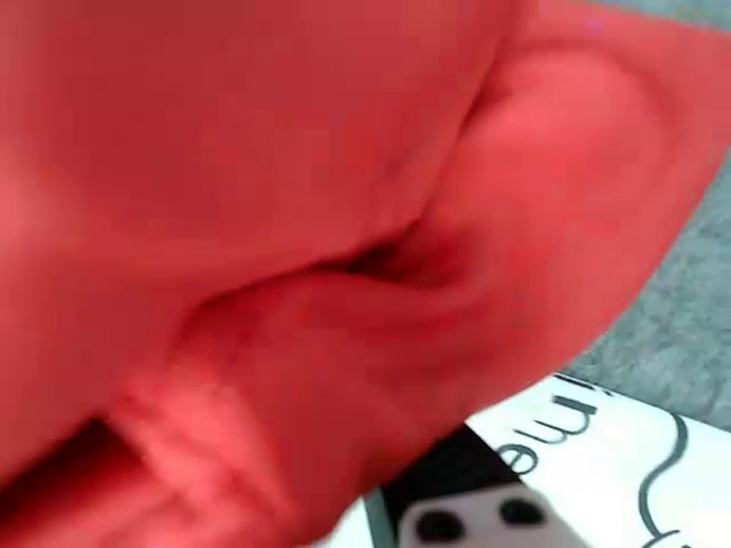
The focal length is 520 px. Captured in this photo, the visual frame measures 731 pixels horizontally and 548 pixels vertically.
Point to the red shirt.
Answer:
(286, 204)

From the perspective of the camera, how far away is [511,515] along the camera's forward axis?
5.3 cm
